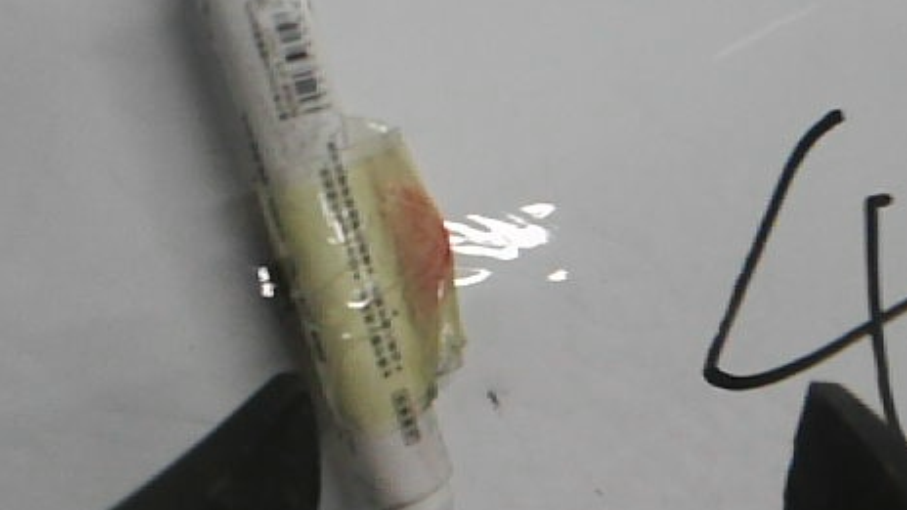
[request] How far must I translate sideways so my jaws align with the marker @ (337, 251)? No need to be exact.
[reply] left by 0.03 metres
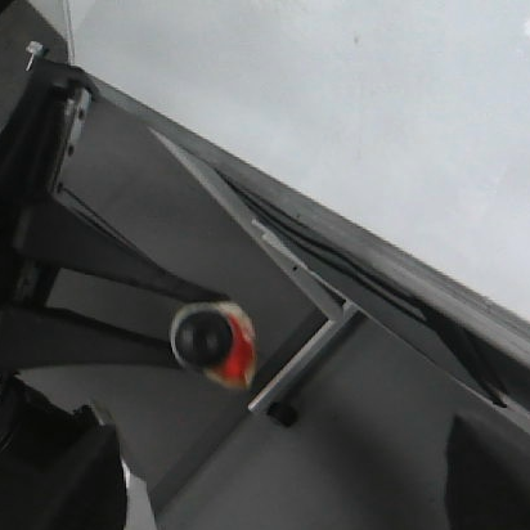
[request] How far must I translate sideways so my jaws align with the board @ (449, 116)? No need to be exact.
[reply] right by 0.08 metres
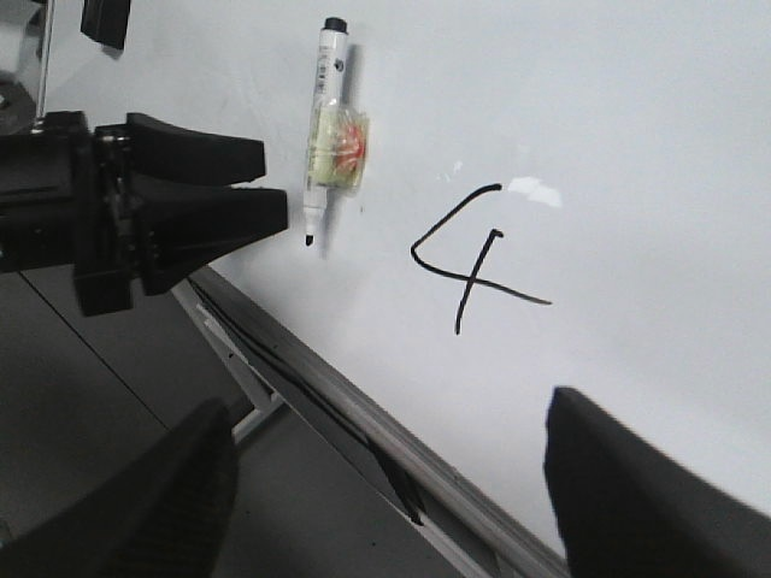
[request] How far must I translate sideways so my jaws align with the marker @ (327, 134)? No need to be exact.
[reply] left by 0.03 metres
